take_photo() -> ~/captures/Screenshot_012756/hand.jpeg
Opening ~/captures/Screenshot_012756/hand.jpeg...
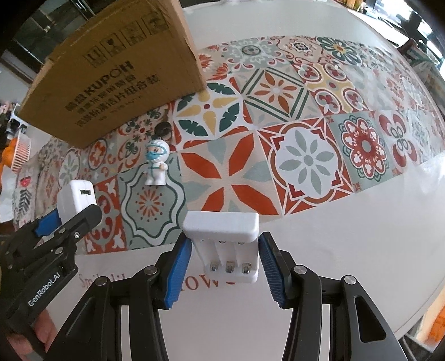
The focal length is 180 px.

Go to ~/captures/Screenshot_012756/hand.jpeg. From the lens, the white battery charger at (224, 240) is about 10.0 cm away.
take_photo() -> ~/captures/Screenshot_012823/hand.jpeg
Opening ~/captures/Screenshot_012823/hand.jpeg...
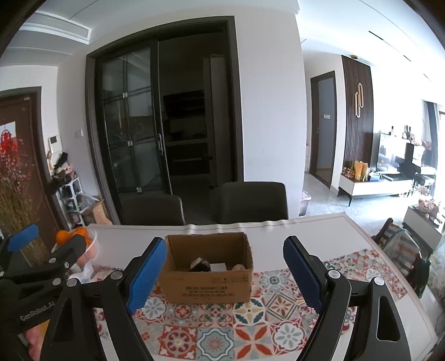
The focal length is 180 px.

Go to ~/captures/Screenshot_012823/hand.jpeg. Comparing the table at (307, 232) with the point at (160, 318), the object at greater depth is the table at (307, 232).
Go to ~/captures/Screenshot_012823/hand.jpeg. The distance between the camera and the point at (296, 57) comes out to 119.6 cm.
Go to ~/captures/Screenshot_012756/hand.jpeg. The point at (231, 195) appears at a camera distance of 17.5 cm.
